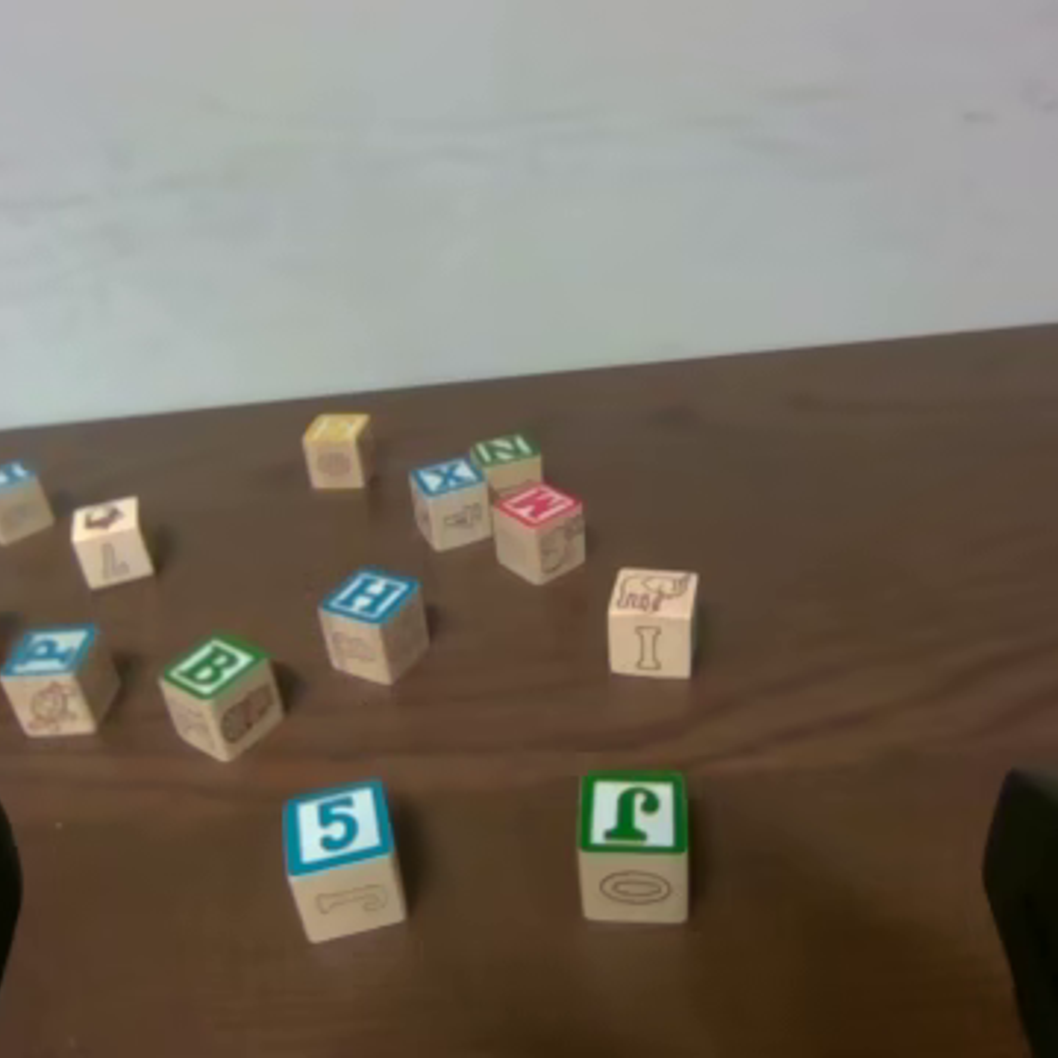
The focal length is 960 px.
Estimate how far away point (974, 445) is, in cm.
49.1
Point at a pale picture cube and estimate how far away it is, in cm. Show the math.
Pixel: (216, 680)
Edges: (195, 647), (254, 745)
Size in pixels = sqrt((254 - 195)**2 + (745 - 647)**2) = 114 px
Real size ~ 4.2 cm
Depth = focal length * real size / size in pixels = 960 * 4.2 / 114 = 35.4 cm
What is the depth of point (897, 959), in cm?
25.5
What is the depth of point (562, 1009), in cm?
25.3
